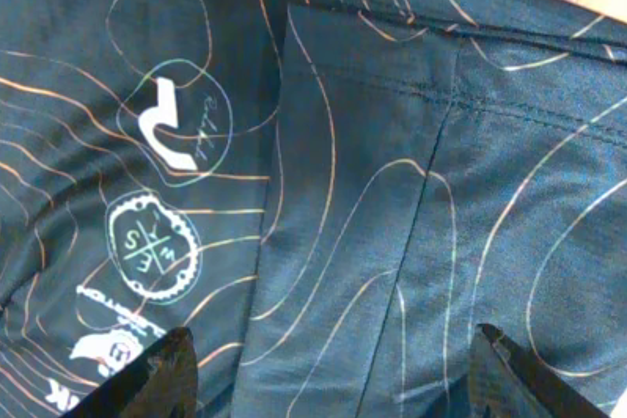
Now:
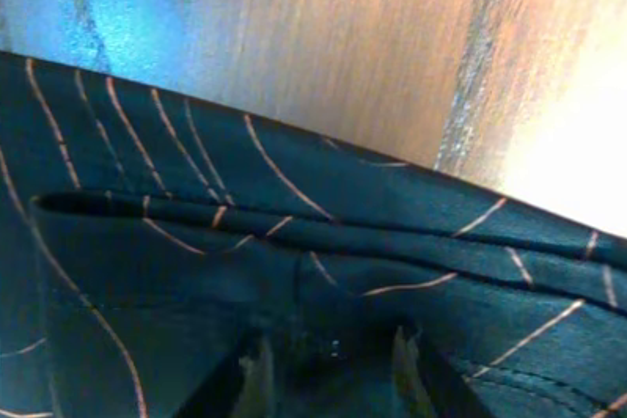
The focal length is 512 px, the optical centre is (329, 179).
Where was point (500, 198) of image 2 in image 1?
[599, 15]
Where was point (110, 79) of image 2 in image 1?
out of view
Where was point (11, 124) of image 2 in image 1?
out of view
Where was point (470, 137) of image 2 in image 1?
out of view
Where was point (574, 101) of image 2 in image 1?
out of view
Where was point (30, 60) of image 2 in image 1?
out of view
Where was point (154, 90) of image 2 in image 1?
out of view
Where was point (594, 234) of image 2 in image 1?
out of view
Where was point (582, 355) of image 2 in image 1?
out of view
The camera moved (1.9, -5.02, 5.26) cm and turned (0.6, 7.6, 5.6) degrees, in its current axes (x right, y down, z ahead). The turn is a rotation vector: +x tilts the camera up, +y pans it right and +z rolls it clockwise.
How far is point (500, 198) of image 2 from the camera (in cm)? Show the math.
Match in image 1: (599, 15)
Lens distortion: small
With the camera's turn undone = (599, 15) rotated by (-0.6, -7.6, -5.6) degrees = (501, 9)
Disparity in y = 9 - 198 = -189 px
Pixels from centre = 9 - 179 = -170 px
Depth = (focal length * move down - pixels from centre * move ahead) / disparity = (512 * (-5.02) - (-170) * 5.26) / (-189) = (-2570.24 - (-894.2)) / (-189) = -1676.04 / (-189) = 8.9 cm
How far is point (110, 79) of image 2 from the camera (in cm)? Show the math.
Match in image 1: out of view, so can't triangulate
Depth by eye ≈ 9.7 cm
